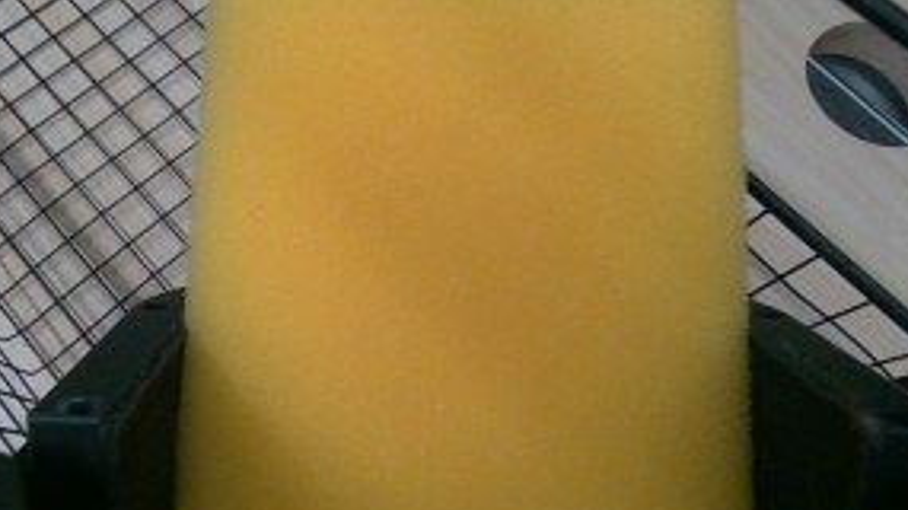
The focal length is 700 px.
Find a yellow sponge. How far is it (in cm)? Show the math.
Position in the image: (463, 428)
Edge pixels: (189, 301), (743, 301)
Span in pixels = 743 - 189 = 554 px
Actual span ≈ 6.4 cm
Distance from the camera = focal length × actual span / span in pixels = 700 × 6.4 / 554 = 8.1 cm
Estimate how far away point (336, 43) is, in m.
0.081
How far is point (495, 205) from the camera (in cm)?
7.9
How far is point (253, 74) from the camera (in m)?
0.081
